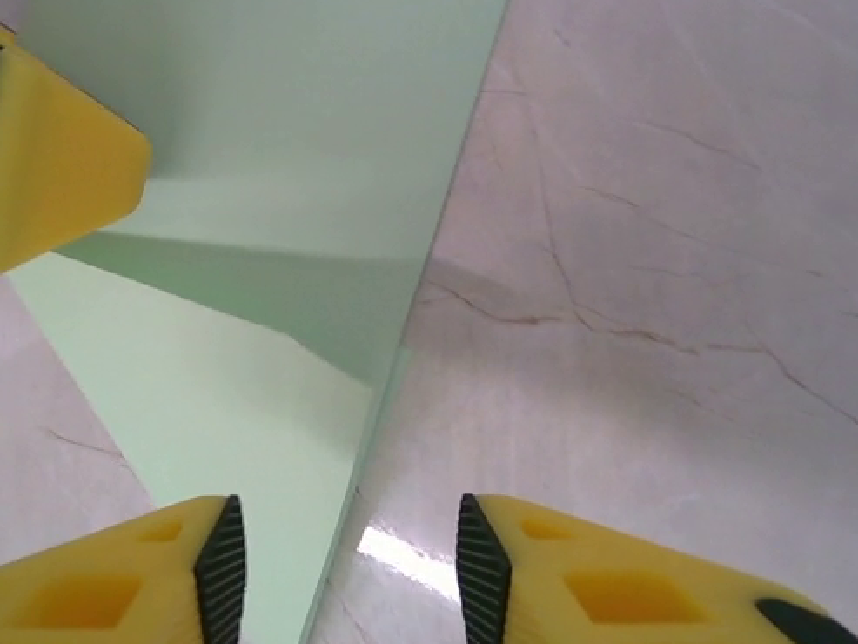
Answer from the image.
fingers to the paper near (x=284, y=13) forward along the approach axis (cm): 10.9
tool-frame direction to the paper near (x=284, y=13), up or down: up
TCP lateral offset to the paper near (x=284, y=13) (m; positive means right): -0.016
